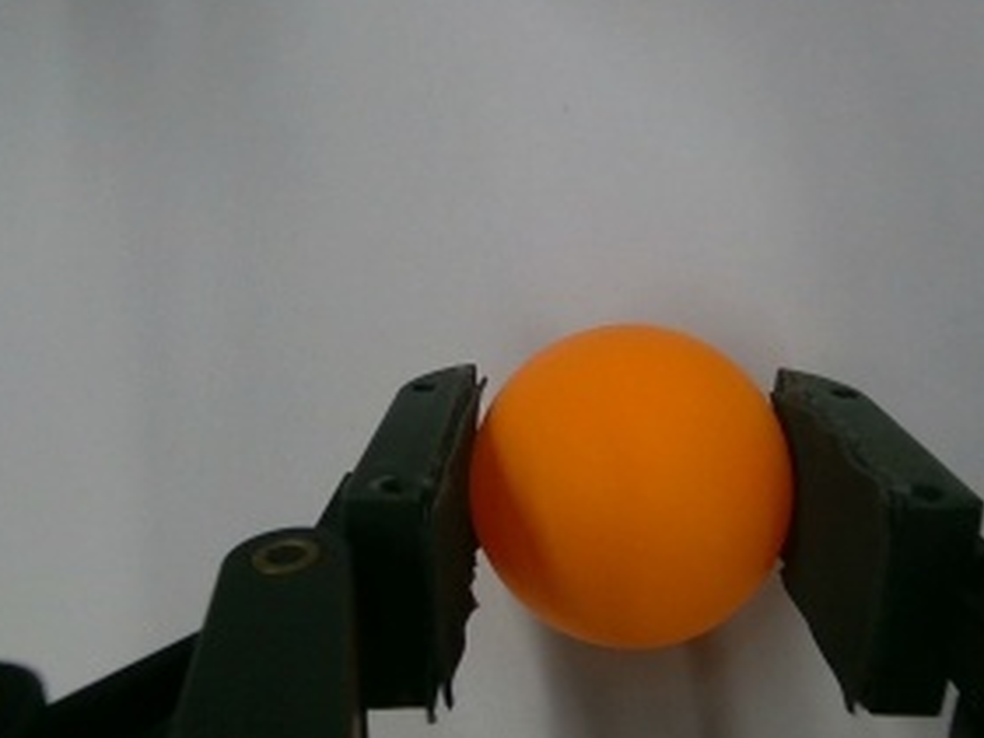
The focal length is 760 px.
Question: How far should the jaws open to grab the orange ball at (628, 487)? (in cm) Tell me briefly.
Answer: 3.2 centimeters

